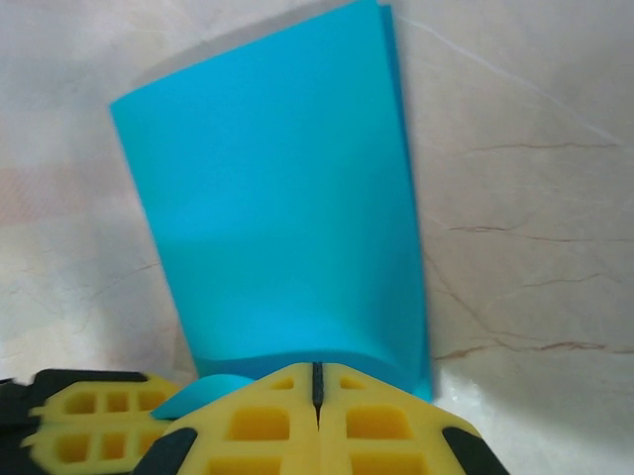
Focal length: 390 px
Could you estimate how far the paper at pixel x=288, y=218 is from the camera? [metres] No need to be exact. Number only.
Answer:
0.11
Could you estimate how far the surface at x=586, y=55 is from the camera? [metres] No need to be exact. Number only.
Answer:
0.07
Could you estimate how far the surface at x=284, y=433 is from the camera? [metres] No need to be exact. Number only.
Answer:
0.07
